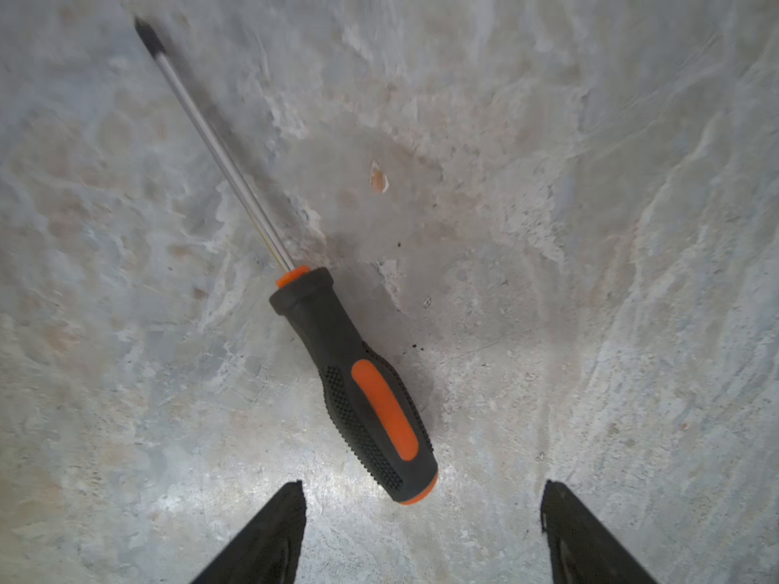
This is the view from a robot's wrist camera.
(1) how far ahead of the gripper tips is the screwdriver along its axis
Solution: 3.2 centimeters
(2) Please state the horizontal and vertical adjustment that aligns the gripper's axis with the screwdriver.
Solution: left by 2.3 centimeters; up by 0.1 centimeters
